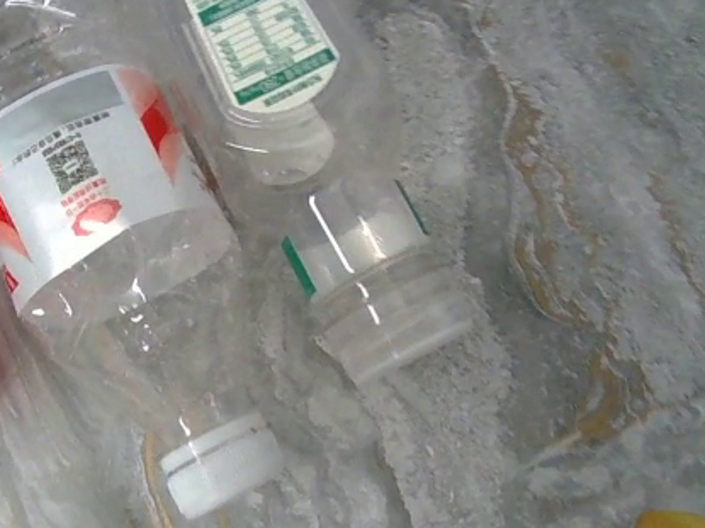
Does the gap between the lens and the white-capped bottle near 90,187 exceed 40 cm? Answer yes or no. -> no
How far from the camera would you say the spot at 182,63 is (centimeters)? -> 18.8 cm
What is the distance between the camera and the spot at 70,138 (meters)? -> 0.170 m
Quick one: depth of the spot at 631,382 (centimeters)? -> 22.0 cm
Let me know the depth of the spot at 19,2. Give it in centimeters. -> 18.3 cm
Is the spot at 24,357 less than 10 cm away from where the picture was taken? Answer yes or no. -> no
